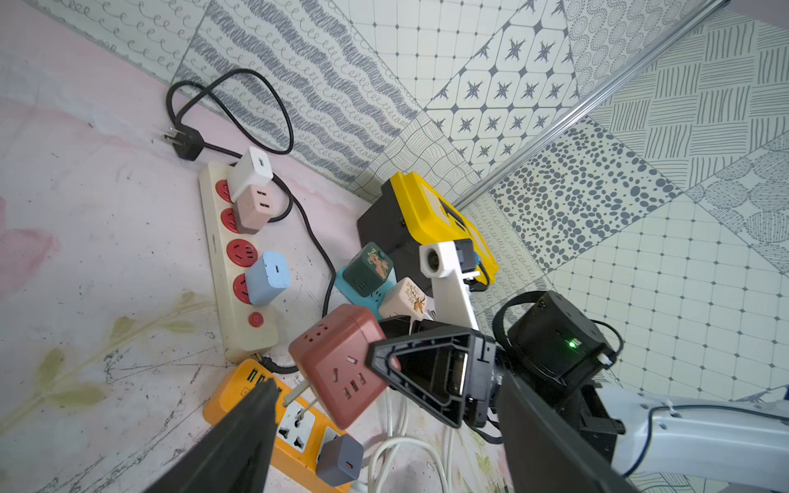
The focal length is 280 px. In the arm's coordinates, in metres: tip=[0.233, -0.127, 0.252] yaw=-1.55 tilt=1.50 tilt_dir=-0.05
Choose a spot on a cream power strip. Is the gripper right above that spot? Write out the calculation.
Cream power strip: at (248, 324)
Going straight down, the gripper lands: below the image
Offset right in the image: about -0.013 m
Offset up in the image: about 0.151 m
Image right, in the arm's axes = (cos(yaw), sin(yaw)) = (cos(-1.55), sin(-1.55)) = (0.021, -1.000)
Image up, in the arm's axes = (-sin(yaw), cos(yaw)) = (1.000, 0.021)
Move = offset right * image right + offset up * image up = -0.013 * (0.021, -1.000) + 0.151 * (1.000, 0.021) = (0.151, 0.016) m
Goal = tip + move = (0.233, -0.127) + (0.151, 0.016) = (0.384, -0.111) m
Length of the move = sqrt(0.151^2 + 0.016^2) = 0.152 m
Lined up (within 0.02 m)? 0.152 >= 0.02, so no
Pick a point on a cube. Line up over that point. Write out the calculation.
Cube: at (267, 276)
Going straight down, the gripper lands: below the image
Offset right in the image: about -0.026 m
Offset up in the image: about 0.175 m
Image right, in the arm's axes = (cos(yaw), sin(yaw)) = (cos(-1.55), sin(-1.55)) = (0.021, -1.000)
Image up, in the arm's axes = (-sin(yaw), cos(yaw)) = (1.000, 0.021)
Move = offset right * image right + offset up * image up = -0.026 * (0.021, -1.000) + 0.175 * (1.000, 0.021) = (0.174, 0.030) m
Goal = tip + move = (0.233, -0.127) + (0.174, 0.030) = (0.407, -0.097) m
Length of the move = sqrt(0.174^2 + 0.030^2) = 0.177 m
Lined up before moving (within 0.02 m)? 0.177 >= 0.02, so no
